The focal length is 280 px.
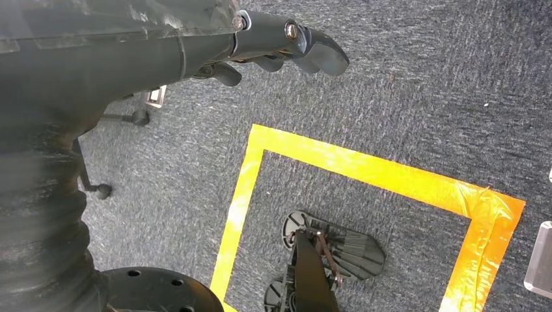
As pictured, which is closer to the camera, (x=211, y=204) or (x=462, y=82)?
(x=462, y=82)

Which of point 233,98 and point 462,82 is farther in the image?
point 233,98

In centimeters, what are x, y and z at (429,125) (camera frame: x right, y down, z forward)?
(29.9, -6.5, 54.7)

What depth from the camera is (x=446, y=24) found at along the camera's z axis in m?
0.546

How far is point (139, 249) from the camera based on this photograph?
103.4 cm

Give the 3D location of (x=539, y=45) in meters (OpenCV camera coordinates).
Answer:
(0.445, -0.191, 0.471)

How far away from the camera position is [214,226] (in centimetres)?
84.0

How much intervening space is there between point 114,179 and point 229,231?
0.635m

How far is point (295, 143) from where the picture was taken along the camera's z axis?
2.300 feet

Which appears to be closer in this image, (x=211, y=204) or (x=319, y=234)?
(x=319, y=234)

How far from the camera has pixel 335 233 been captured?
24.24 inches

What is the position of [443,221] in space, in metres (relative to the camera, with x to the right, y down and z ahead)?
(0.312, 0.120, 0.522)

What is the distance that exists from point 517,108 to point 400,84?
7.90 inches

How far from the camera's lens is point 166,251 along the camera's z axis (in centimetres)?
95.2

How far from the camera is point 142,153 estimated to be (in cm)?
105.2

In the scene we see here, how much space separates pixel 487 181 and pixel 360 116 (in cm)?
26.5

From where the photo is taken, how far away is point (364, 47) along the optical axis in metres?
0.625

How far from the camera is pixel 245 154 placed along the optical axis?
0.788 metres

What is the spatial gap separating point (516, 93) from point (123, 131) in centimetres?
121.8

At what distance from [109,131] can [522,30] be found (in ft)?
4.376

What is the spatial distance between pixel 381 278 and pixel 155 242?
76.8cm
